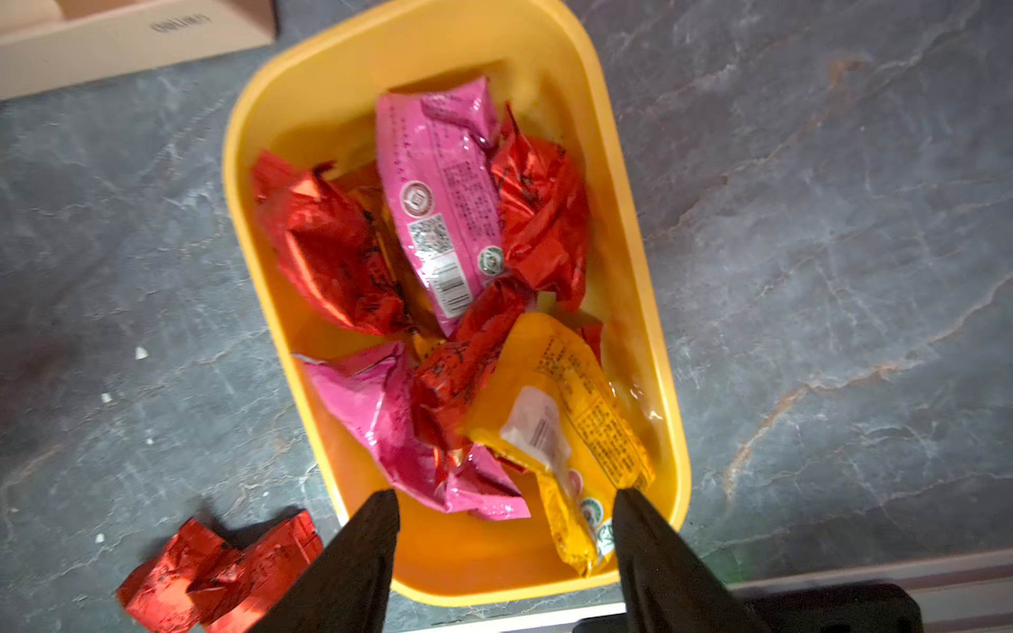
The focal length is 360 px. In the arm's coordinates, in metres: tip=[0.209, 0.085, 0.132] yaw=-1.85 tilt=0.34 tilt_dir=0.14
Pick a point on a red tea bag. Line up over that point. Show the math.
Red tea bag: pixel (543, 194)
Where the gripper would land: (513, 460)
Error right in the image ≈ 0.007 m
Error up in the image ≈ 0.089 m
Image right, in the arm's axes = (cos(yaw), sin(yaw)) = (cos(-1.85), sin(-1.85)) = (-0.276, -0.961)
Image up, in the arm's axes = (-sin(yaw), cos(yaw)) = (0.961, -0.276)
Move = error right × image right + error up × image up = 0.007 × (-0.276, -0.961) + 0.089 × (0.961, -0.276) = (0.084, -0.031) m
Goal = tip + move = (0.209, 0.085) + (0.084, -0.031) = (0.293, 0.054) m
Length of the move = √(0.084² + (-0.031)²) = 0.090 m
Lined up already (within 0.02 m)? 0.090 ≥ 0.02, so no
